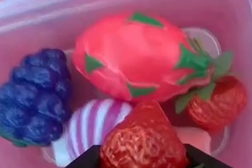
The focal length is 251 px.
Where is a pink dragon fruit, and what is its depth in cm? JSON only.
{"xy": [134, 56], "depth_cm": 11.4}
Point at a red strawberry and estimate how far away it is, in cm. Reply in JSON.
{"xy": [143, 149], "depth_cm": 8.4}
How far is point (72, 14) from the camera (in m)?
0.13
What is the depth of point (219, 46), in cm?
14.8
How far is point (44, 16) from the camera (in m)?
0.13
